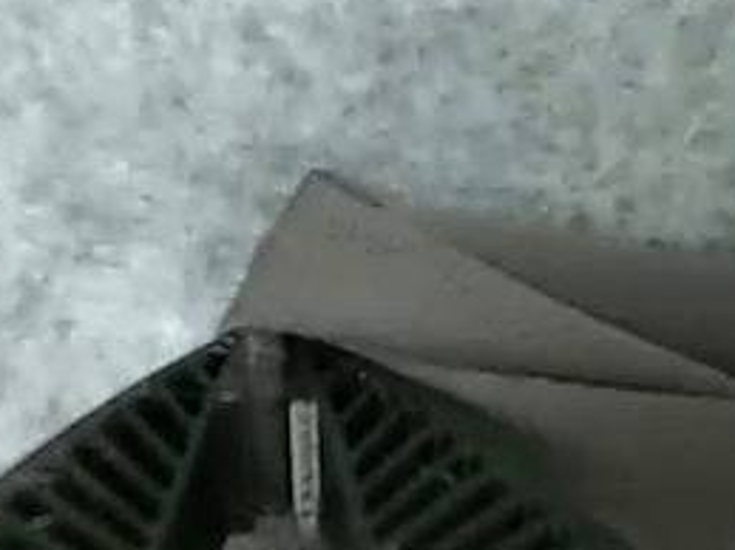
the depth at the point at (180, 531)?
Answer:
10.3 centimetres
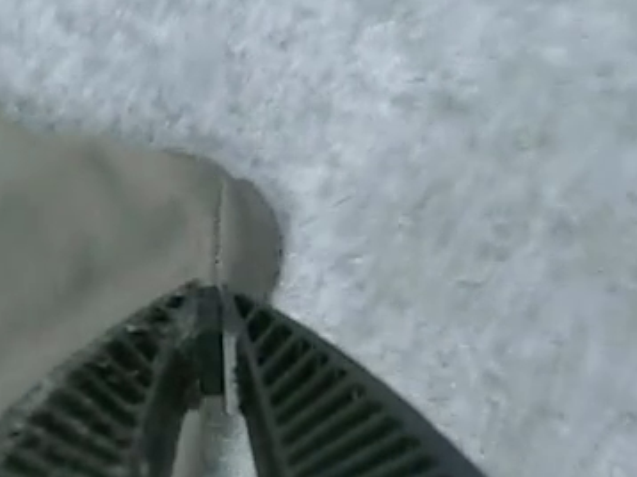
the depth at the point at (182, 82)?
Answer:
20.8 centimetres
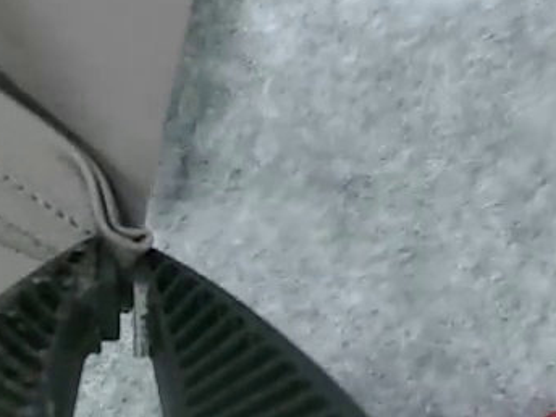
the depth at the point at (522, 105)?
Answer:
15.8 centimetres
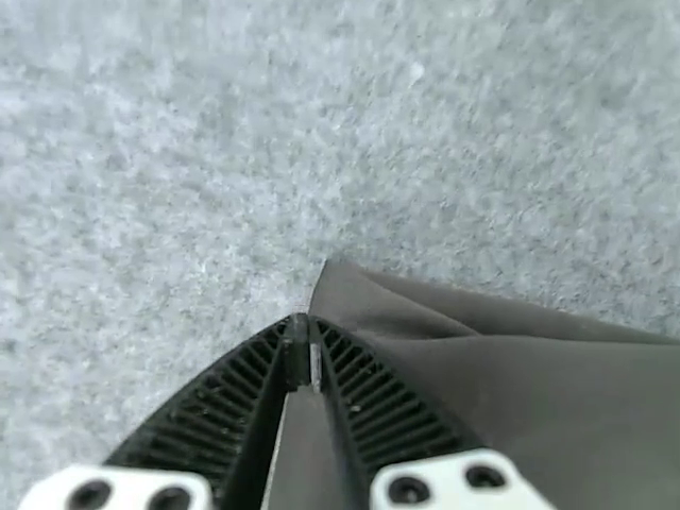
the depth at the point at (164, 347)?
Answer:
14.3 centimetres
